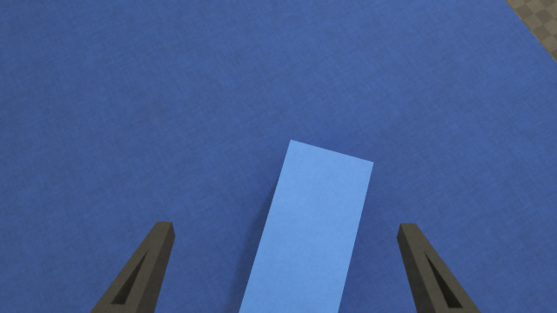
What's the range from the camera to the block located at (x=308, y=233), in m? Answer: Around 0.18 metres.
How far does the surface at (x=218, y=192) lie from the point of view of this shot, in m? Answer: Around 0.22 metres.
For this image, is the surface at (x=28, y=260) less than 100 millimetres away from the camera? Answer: No.
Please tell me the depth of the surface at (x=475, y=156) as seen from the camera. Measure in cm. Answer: Around 22 centimetres.
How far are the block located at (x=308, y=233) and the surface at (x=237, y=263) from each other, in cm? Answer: Around 5 centimetres.
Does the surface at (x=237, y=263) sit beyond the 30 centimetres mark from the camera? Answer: No.
